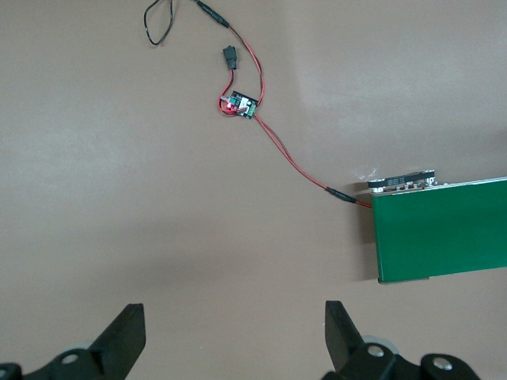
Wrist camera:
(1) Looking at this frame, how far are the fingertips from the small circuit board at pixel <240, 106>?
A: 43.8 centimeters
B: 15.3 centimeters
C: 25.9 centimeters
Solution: A
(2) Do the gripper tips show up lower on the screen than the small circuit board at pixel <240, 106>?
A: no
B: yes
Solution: B
